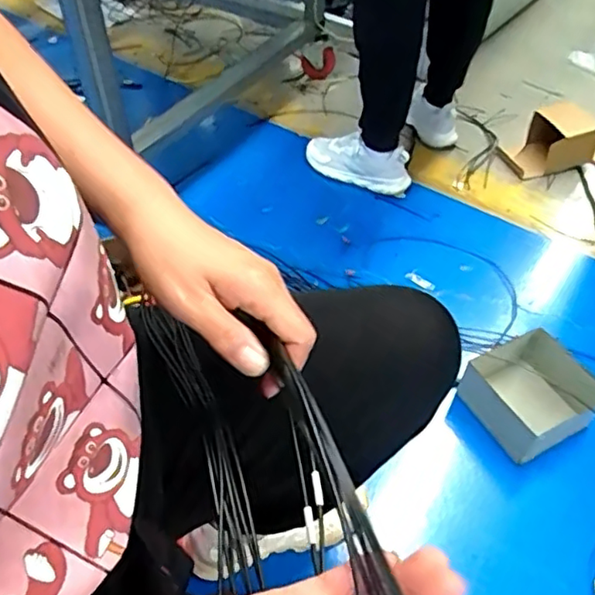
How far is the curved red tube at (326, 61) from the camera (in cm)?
156.7
